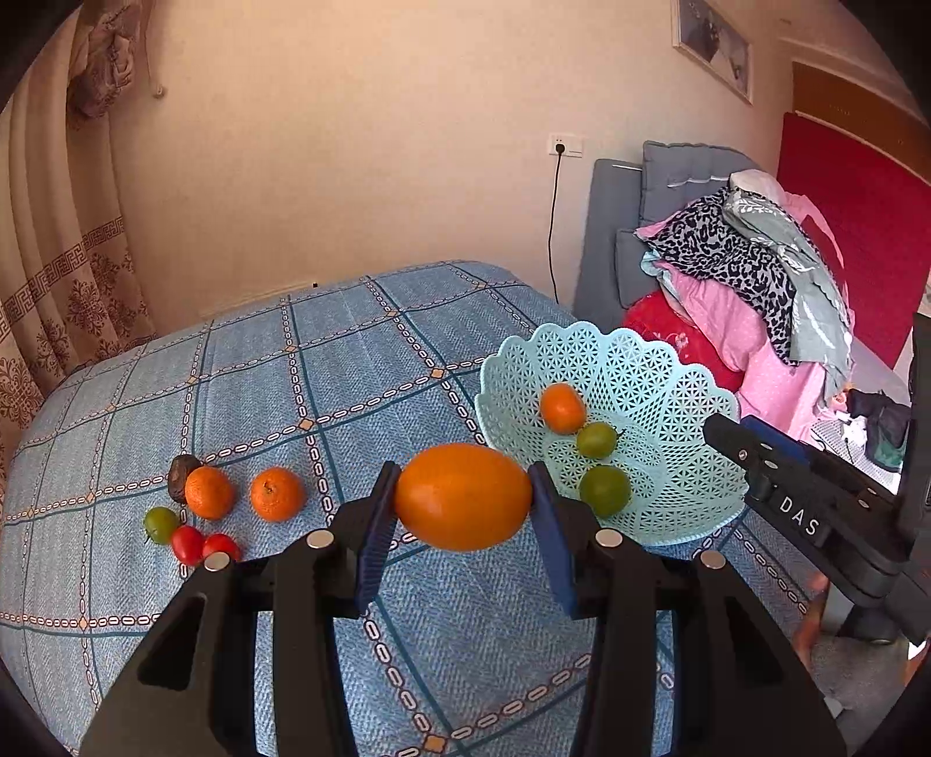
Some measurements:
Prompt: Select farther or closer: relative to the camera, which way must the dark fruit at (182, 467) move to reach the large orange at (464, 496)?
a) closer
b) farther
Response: a

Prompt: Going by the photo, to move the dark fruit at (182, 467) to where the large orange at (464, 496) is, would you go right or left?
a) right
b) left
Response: a

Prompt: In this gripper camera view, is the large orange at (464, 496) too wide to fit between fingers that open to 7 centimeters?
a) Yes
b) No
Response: b

